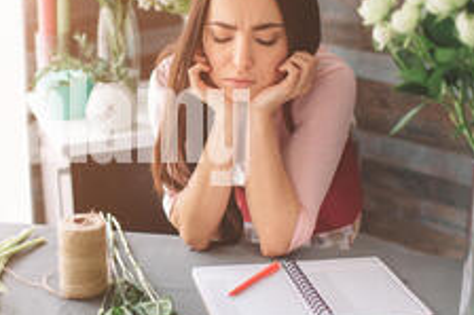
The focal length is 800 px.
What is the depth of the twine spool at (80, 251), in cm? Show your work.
Edge pixels: (84, 212), (83, 299)
Physical size across the line of sight ≈ 14.3 cm
Size in pixels = √((84 − 83)² + (299 − 212)²) = 87 px
Distance = focal length × physical size ÷ size in pixels = 800 × 14.3 ÷ 87 = 131.5 cm
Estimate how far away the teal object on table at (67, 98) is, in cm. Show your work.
Edge pixels: (34, 89), (91, 89)
Physical size across the line of sight ≈ 15.1 cm
Size in pixels = 91 − 34 = 57 px
Distance = focal length × physical size ÷ size in pixels = 800 × 15.1 ÷ 57 = 211.9 cm
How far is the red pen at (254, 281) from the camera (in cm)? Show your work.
Edge pixels: (227, 295), (281, 263)
Physical size across the line of sight ≈ 10.9 cm
Size in pixels = √((281 − 227)² + (295 − 263)²) = 63 px
Distance = focal length × physical size ÷ size in pixels = 800 × 10.9 ÷ 63 = 138.4 cm
